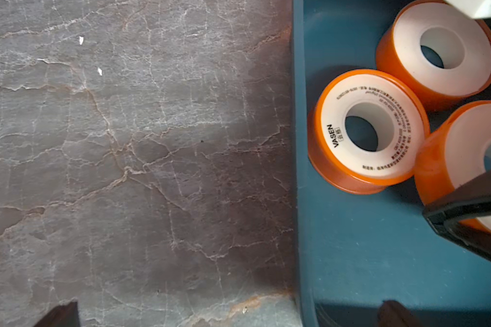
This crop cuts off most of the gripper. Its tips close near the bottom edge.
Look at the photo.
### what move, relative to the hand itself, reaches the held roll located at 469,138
right: 12.7 cm, up: 0.9 cm, forward: 8.9 cm

